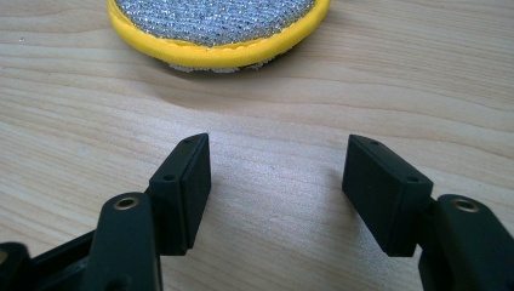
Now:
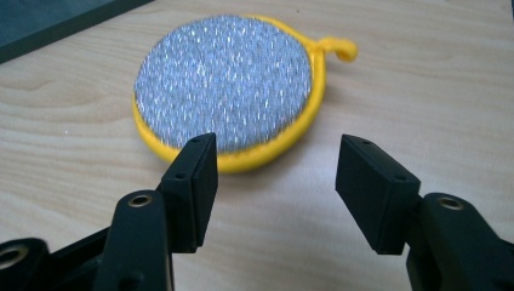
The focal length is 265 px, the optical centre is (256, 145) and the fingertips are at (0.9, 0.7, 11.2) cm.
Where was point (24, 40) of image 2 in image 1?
out of view
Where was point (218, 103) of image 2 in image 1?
out of view
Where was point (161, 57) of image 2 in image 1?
out of view
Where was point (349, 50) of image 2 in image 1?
out of view
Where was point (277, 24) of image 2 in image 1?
out of view
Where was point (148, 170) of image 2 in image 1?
[123, 80]
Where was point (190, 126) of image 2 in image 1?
[179, 10]
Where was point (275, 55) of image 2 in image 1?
out of view
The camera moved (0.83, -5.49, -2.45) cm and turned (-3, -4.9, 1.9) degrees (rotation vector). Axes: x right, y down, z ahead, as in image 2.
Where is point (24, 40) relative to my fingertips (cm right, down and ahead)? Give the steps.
In image 1: out of view, so can't triangulate
Depth ≈ 21.6 cm
Right of the camera ≈ -19.1 cm
Down from the camera ≈ -8.6 cm
From the fingertips = (right, down, depth) - fingertips = (-19.1, -8.6, 21.6) - (0.9, 0.7, 11.2) = (-20.0, -9.3, 10.4) cm
Between the fingers? no
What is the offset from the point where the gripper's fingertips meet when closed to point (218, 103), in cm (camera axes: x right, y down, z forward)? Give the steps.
In image 1: out of view, so can't triangulate
Depth ≈ 14.4 cm
Right of the camera = (x - centre x) * depth / focal length = (218 - 256) * 14.4 / 265 = -2.1 cm
Down from the camera = (y - centre y) * depth / focal length = (103 - 145) * 14.4 / 265 = -2.3 cm
From the fingertips = (right, down, depth) - fingertips = (-2.1, -2.3, 14.4) - (0.9, 0.7, 11.2) = (-3.0, -3.0, 3.2) cm
Between the fingers? no
